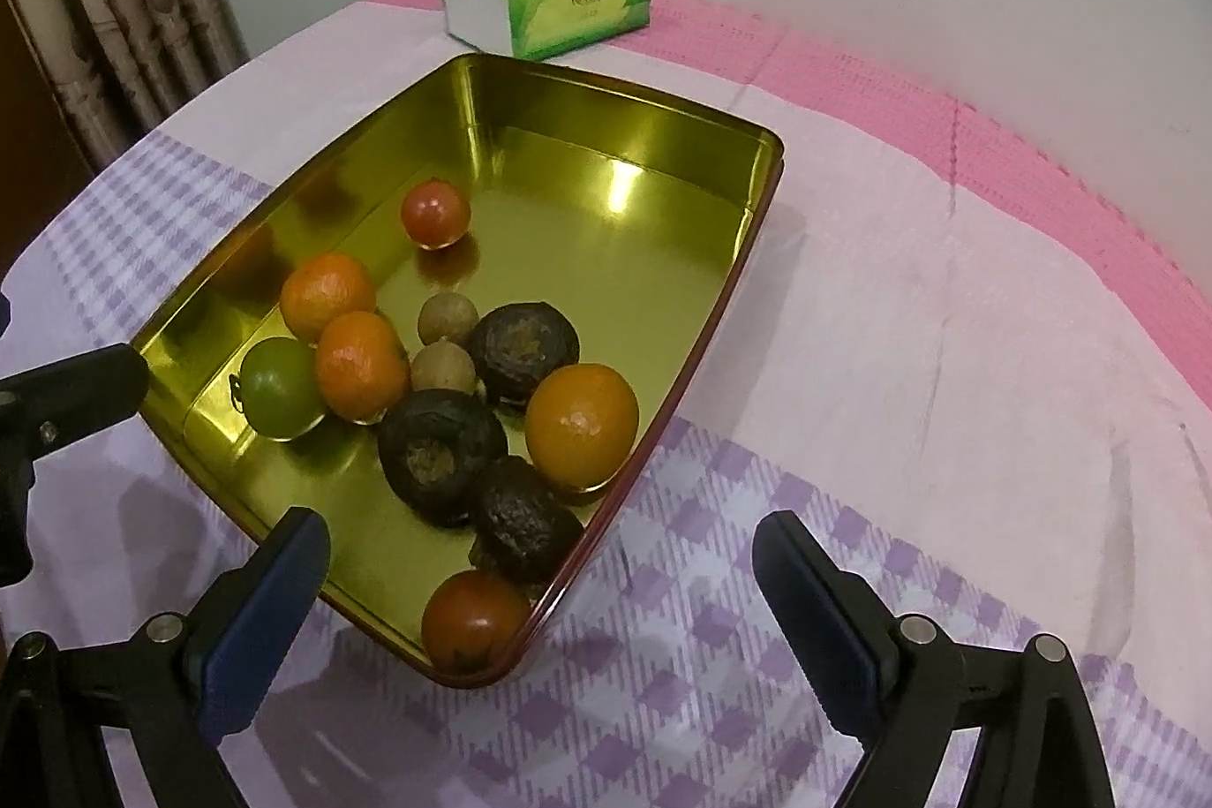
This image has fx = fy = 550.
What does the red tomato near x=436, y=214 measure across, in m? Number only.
0.029
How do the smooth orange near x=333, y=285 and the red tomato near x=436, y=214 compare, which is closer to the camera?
smooth orange
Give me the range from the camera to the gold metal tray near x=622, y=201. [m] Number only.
0.248
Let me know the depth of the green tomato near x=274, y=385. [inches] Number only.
6.7
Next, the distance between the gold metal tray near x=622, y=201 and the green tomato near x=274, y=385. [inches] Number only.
6.8
